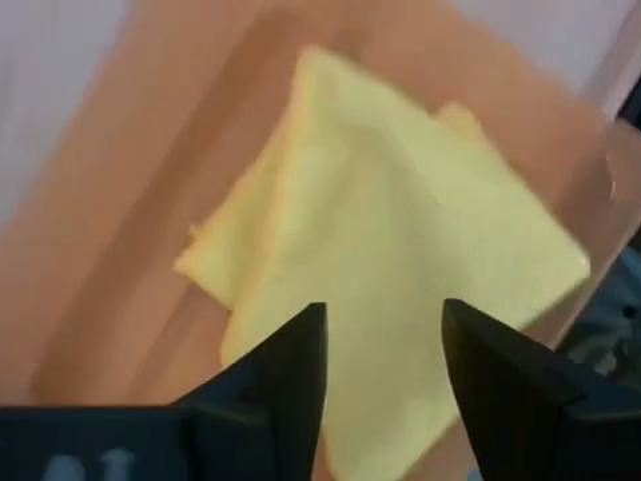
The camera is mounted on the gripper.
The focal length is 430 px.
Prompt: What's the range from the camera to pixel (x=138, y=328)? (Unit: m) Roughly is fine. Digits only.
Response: 0.22

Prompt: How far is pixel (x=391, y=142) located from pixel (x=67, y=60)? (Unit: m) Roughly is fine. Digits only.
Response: 0.16

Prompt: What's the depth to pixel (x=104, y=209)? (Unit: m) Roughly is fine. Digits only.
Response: 0.22

